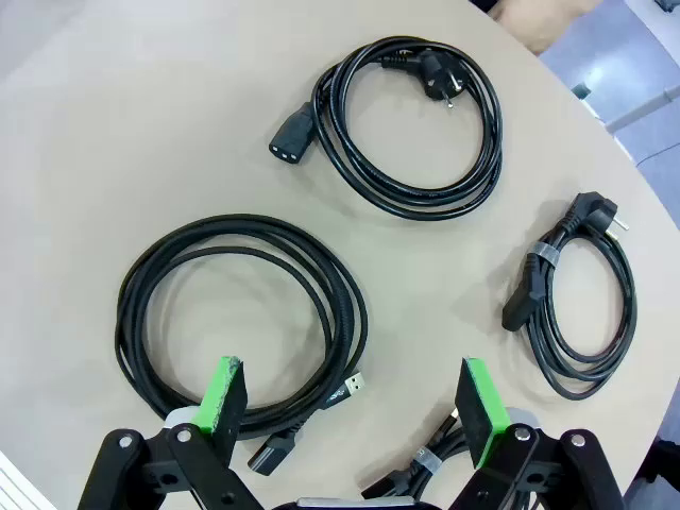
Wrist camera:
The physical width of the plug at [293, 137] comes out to 2 centimeters.
